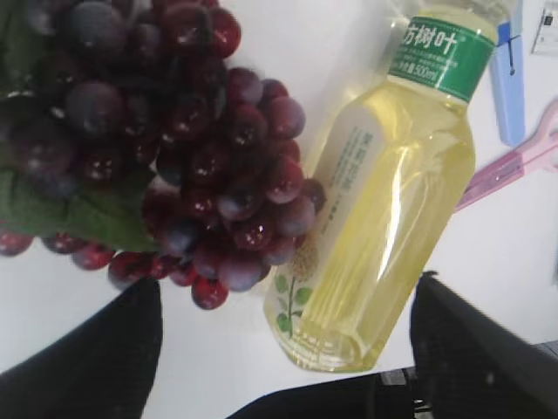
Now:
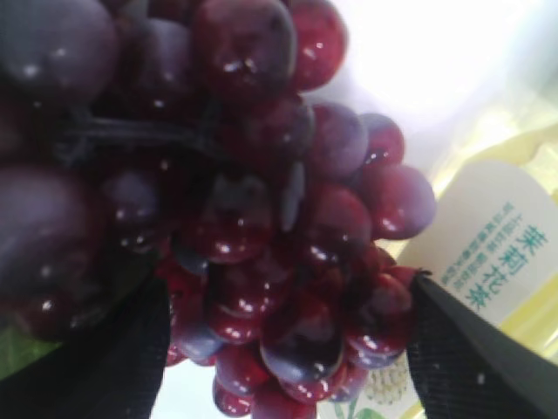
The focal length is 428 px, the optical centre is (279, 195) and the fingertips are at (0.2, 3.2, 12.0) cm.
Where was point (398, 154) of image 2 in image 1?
[281, 94]
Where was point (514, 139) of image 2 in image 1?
[360, 95]
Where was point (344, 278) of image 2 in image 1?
[261, 163]
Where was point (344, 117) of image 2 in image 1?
[245, 72]
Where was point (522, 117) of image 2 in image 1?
[368, 85]
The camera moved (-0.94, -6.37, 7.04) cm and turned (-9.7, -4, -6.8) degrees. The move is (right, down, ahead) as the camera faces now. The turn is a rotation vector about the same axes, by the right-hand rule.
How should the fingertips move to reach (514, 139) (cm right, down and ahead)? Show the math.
Same point in image 1: (360, 95)
Lens distortion: small
Corrected for the turn = (360, 95) rotated by (9.7, 4, 6.8) degrees = (414, 25)
Parallax in y = 25 - 139 = -114 px
Pixels from centre = 25 - 195 = -170 px
Depth = (focal length × move down - pixels from centre × move ahead) / parallax = (428 × (-6.37) - (-170) × 7.04) / (-114) = (-2726.36 - (-1196.8)) / (-114) = -1529.56 / (-114) = 13.4 cm
Right of the camera = (x - centre x) × depth / focal length = (514 - 279) × 13.4 / 428 = 7.4 cm
Down from the camera = (y - centre y) × depth / focal length = (139 - 195) × 13.4 / 428 = -1.8 cm
Offset = (right, down, depth) - fingertips = (7.4, -1.8, 13.4) - (0.2, 3.2, 12.0) = (7.2, -5.0, 1.4) cm
Between the fingers? no
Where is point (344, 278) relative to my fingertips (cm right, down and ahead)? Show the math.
Same point in image 1: (261, 163)
Lens distortion: small
Corrected for the turn = (261, 163) rotated by (9.7, 4, 6.8) degrees = (299, 88)
Parallax in y = 88 - 278 = -190 px
Pixels from centre = 88 - 195 = -107 px
Depth = (focal length × move down - pixels from centre × move ahead) / parallax = (428 × (-6.37) - (-107) × 7.04) / (-190) = (-2726.36 - (-753.28)) / (-190) = -1973.08 / (-190) = 10.4 cm
Right of the camera = (x - centre x) × depth / focal length = (344 - 279) × 10.4 / 428 = 1.6 cm
Down from the camera = (y - centre y) × depth / focal length = (278 - 195) × 10.4 / 428 = 2.0 cm
Offset = (right, down, depth) - fingertips = (1.6, 2.0, 10.4) - (0.2, 3.2, 12.0) = (1.4, -1.2, -1.6) cm
Between the fingers? maybe
